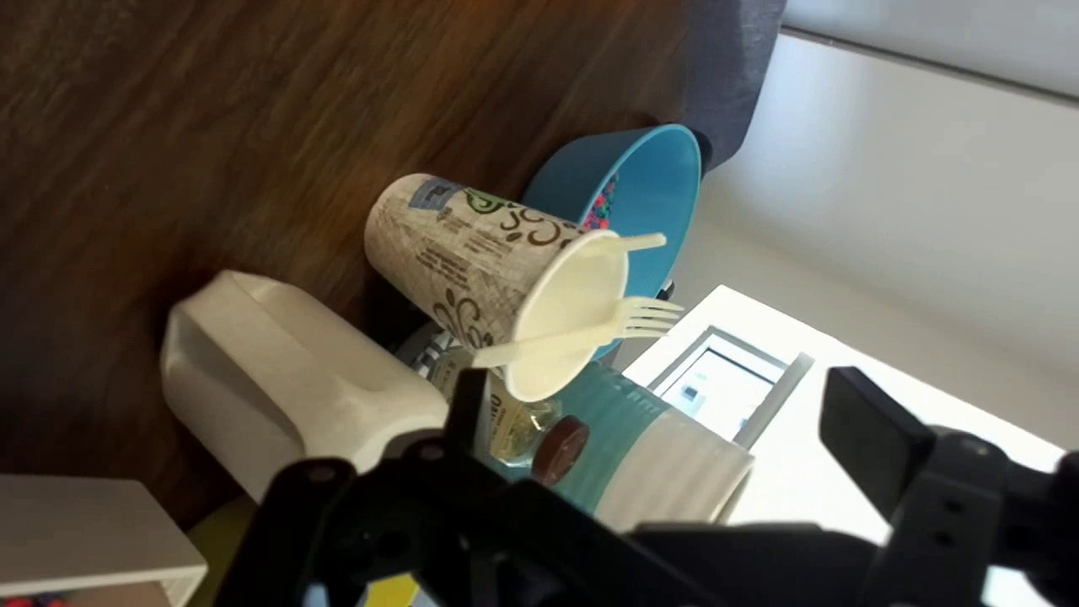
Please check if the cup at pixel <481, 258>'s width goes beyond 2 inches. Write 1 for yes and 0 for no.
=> 1
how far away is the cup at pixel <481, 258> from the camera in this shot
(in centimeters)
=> About 27.0 centimeters.
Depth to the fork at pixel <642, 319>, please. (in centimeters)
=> 34.7 centimeters from the camera.
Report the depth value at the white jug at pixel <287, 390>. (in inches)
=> The depth is 8.5 inches.
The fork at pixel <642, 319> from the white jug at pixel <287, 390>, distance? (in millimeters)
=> I get 196 millimeters.
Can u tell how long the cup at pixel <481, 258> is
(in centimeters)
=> I'd guess 13.3 centimeters.
